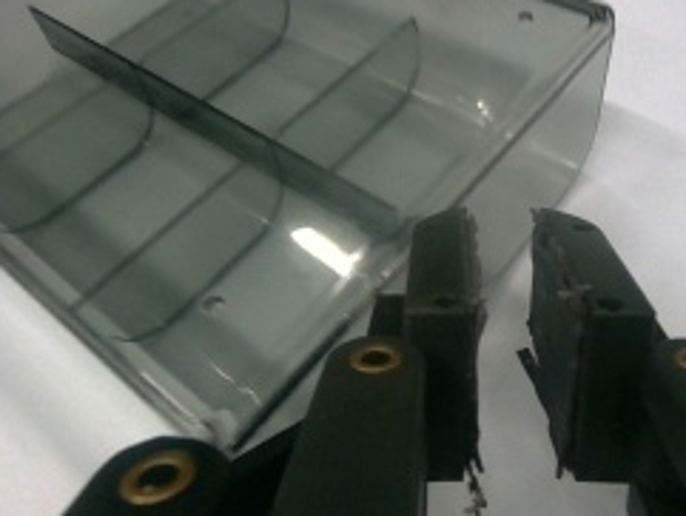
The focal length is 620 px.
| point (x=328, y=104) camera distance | 170 millimetres |
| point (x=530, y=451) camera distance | 128 millimetres |
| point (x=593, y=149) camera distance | 171 millimetres |
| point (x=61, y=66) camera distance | 239 millimetres |
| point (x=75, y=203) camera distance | 198 millimetres |
